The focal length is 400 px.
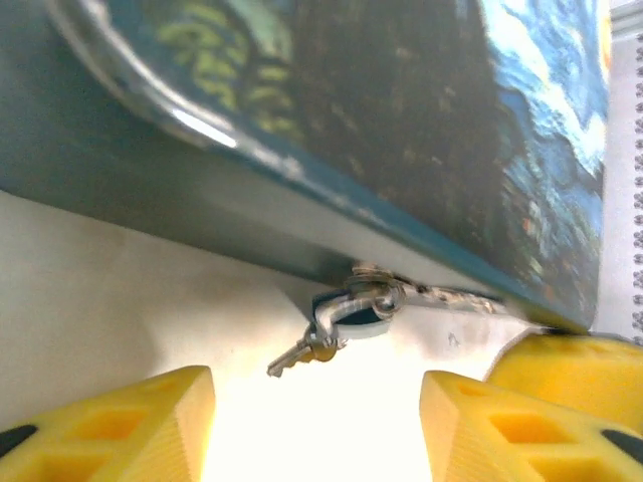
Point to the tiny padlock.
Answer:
(374, 313)

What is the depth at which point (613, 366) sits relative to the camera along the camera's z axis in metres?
0.111

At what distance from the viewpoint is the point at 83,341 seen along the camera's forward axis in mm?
89

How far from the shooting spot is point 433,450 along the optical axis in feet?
0.283

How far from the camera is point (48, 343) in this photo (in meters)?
0.084

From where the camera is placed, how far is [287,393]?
133mm

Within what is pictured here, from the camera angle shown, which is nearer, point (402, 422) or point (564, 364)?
point (564, 364)

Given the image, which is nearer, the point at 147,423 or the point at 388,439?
the point at 147,423

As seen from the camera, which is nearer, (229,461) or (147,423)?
(147,423)

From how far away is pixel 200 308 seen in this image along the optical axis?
4.34 inches

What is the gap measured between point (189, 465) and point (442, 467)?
5.2 cm

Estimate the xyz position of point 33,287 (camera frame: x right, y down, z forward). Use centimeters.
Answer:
(-5.9, 0.9, 8.2)

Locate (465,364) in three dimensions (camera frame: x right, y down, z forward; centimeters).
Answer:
(9.0, 7.2, 23.5)

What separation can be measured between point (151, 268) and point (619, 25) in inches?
32.74

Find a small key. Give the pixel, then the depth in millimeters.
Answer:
(297, 356), 132 millimeters

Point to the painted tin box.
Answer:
[402,121]

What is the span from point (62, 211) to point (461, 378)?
95mm

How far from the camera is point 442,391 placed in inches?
3.14

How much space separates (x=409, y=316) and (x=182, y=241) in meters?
0.124

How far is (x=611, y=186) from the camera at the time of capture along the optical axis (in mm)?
612
